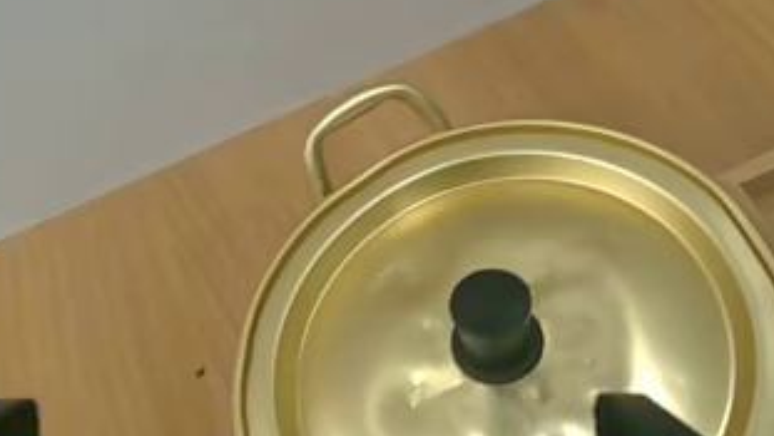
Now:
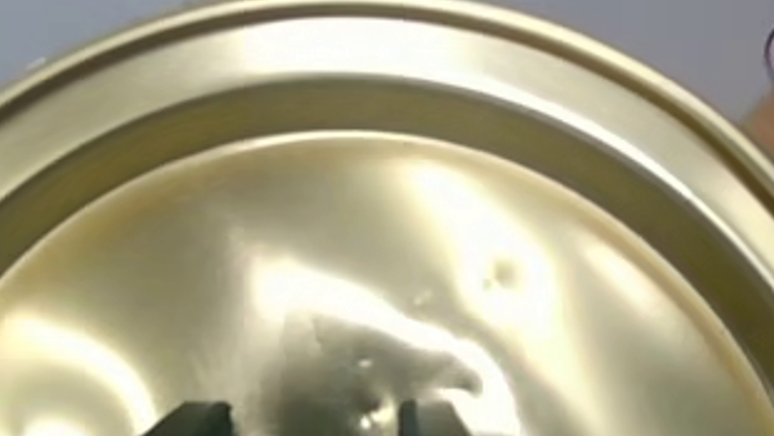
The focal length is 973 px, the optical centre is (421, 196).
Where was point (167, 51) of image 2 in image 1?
moved
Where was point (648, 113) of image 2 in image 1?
moved
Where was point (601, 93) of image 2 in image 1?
moved
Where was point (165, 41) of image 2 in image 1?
moved
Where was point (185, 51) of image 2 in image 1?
moved
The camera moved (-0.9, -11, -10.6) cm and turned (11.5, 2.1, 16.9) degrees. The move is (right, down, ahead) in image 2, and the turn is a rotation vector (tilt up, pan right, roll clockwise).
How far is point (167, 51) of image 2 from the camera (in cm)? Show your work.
Same point in image 1: it moved, so can't triangulate
Depth ~ 14.0 cm
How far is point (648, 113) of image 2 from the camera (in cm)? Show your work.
Same point in image 1: it moved, so can't triangulate
Depth ~ 13.6 cm
